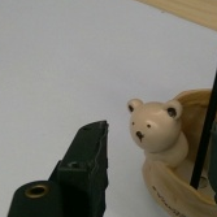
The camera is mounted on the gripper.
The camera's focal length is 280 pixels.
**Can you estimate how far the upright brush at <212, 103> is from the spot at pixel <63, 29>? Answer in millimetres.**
229 millimetres

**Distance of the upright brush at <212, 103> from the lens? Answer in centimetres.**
16.7 centimetres

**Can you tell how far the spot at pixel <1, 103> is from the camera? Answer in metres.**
0.298 metres

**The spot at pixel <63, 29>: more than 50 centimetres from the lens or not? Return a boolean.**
false

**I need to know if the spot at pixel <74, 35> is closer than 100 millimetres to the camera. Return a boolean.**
false

